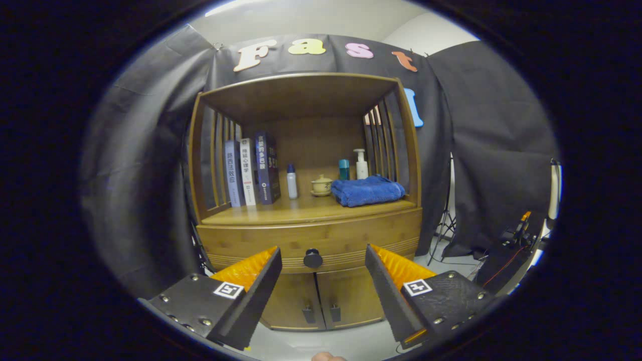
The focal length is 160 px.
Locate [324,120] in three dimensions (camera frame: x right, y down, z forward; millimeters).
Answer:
(-1, -335, 661)

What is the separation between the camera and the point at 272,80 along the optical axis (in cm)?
31.1

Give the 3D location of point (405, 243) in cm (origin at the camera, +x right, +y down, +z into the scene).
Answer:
(20.5, 16.4, 36.0)

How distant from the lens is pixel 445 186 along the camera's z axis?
2.881 feet

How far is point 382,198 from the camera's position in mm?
397

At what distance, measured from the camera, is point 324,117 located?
65.2cm

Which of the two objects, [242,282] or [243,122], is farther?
[243,122]

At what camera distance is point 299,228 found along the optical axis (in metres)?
0.323

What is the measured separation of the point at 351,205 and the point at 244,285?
1.126 ft

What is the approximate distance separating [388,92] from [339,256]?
546mm

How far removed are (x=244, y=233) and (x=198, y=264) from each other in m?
0.657

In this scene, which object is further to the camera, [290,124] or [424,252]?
[424,252]

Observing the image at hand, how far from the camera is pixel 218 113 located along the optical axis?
1.376 feet

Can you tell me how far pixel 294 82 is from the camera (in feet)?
1.106

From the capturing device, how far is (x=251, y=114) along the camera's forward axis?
0.507 m

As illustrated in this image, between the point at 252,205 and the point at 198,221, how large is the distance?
204 mm

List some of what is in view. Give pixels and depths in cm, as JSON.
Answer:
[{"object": "lidded cup", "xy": [321, 185], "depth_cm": 57.0}, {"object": "folded blue towel", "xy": [367, 190], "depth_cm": 40.3}, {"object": "drawer", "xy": [311, 240], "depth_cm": 32.9}, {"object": "countertop", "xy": [281, 213], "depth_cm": 39.6}, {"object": "small white bottle", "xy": [292, 182], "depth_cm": 57.9}, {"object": "pump bottle", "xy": [361, 164], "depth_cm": 61.0}]

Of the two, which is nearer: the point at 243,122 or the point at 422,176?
the point at 243,122
